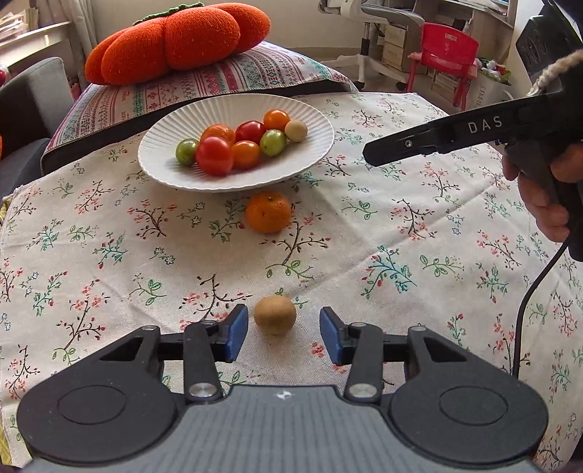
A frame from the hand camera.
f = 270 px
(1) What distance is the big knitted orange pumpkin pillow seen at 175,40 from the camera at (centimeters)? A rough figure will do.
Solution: That's 29 centimeters.
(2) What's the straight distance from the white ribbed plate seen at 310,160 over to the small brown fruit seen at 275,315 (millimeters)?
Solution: They're about 150 millimeters apart.
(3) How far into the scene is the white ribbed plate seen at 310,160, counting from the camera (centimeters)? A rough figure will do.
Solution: I'd estimate 24 centimeters.
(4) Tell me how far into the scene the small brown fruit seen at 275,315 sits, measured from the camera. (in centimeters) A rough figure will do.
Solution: Maybe 16 centimeters.
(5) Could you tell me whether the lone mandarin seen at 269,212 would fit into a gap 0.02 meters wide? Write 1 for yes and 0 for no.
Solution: 0
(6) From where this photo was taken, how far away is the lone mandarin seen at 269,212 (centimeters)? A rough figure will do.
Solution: The camera is 21 centimeters from the lone mandarin seen at 269,212.
